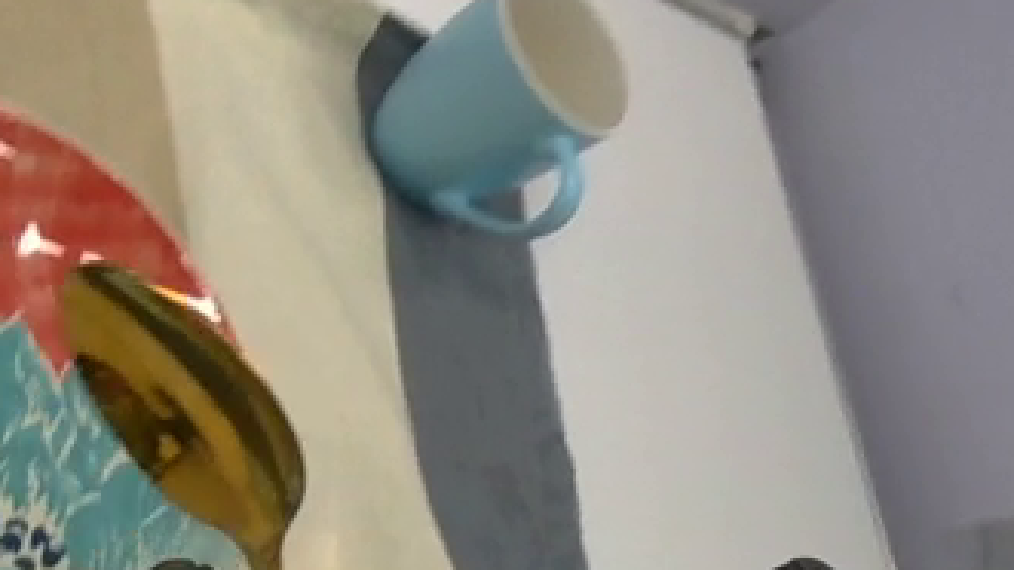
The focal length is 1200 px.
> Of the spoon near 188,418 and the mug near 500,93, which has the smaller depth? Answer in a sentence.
From the camera's viewpoint, the closer of the spoon near 188,418 and the mug near 500,93 is the spoon.
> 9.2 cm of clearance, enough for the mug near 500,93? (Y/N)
N
